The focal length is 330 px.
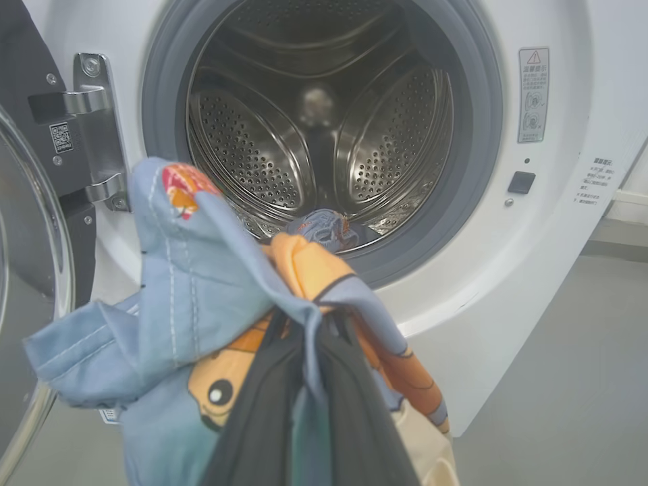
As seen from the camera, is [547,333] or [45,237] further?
[547,333]

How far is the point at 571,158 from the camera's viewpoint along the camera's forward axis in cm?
30.7

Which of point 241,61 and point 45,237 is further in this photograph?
point 241,61

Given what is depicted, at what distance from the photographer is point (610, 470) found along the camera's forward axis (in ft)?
1.813

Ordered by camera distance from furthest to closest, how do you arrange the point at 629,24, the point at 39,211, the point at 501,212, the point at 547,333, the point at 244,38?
the point at 547,333
the point at 244,38
the point at 501,212
the point at 629,24
the point at 39,211

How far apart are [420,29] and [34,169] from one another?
0.290 meters

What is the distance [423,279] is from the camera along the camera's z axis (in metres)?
0.393

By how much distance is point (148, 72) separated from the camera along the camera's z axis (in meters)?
0.260

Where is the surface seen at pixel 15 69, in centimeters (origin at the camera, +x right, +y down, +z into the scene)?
(-19.3, -10.9, 19.1)

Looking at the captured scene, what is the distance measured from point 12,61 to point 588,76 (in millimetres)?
421

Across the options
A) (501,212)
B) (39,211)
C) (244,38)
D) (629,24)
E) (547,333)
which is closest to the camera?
(39,211)

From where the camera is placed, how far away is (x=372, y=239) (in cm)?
43.1

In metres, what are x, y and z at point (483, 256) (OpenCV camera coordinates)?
(0.180, 0.016, 0.377)

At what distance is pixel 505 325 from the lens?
41.5cm

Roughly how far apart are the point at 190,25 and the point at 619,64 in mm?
345

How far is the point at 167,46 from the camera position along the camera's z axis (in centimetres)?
25.1

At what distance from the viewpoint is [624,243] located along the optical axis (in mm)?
1219

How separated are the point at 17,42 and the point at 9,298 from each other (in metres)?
0.162

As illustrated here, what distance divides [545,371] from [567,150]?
61.3 centimetres

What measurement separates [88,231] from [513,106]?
1.271ft

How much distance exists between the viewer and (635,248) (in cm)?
121.8

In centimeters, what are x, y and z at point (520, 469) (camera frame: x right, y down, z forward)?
(32.0, 37.0, 54.1)
